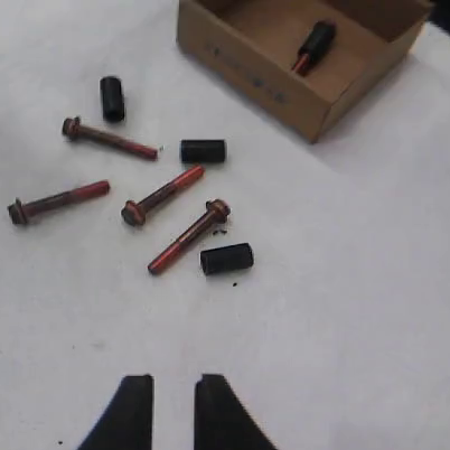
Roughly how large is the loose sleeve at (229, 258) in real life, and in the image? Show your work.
Real span ≈ 3.8 cm
Endpoints: (200, 264), (253, 254)
Span in the image = √((253 − 200)² + (264 − 254)²) = 54 px
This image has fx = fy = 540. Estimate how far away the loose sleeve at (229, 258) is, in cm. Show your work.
Distance = focal length × real span ÷ span in the image = 540 × 3.8 ÷ 54 = 38.0 cm
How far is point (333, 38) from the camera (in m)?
0.472
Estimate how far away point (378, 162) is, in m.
0.436
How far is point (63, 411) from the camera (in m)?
0.341
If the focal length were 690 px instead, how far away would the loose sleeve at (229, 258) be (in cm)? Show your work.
Distance = focal length × real span ÷ span in the image = 690 × 3.8 ÷ 54 = 48.6 cm
